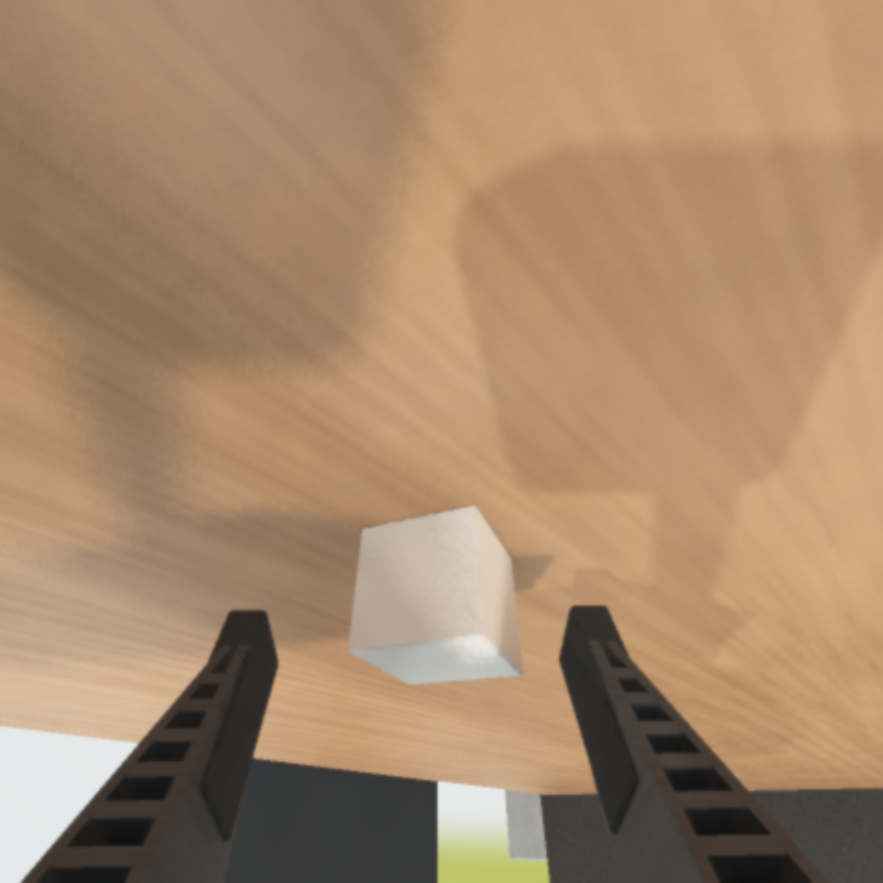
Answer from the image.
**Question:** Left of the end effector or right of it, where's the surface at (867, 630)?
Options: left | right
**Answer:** right

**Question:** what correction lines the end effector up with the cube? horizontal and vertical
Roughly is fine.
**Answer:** Right by 0 centimetres, up by 2 centimetres.

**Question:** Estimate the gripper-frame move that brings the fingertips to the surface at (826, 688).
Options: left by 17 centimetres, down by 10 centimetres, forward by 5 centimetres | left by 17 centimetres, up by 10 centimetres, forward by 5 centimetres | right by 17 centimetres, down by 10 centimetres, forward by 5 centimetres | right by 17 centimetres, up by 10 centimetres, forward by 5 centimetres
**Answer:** right by 17 centimetres, down by 10 centimetres, forward by 5 centimetres

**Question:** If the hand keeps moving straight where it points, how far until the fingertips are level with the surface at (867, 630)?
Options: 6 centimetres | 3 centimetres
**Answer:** 3 centimetres

